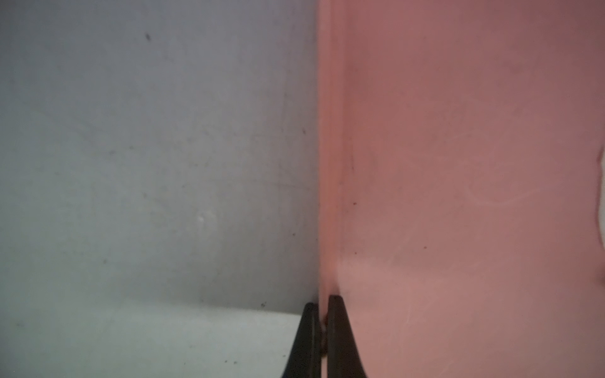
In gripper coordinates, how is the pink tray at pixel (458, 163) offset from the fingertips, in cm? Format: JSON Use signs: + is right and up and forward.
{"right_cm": 5.6, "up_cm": 6.0, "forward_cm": 1.1}

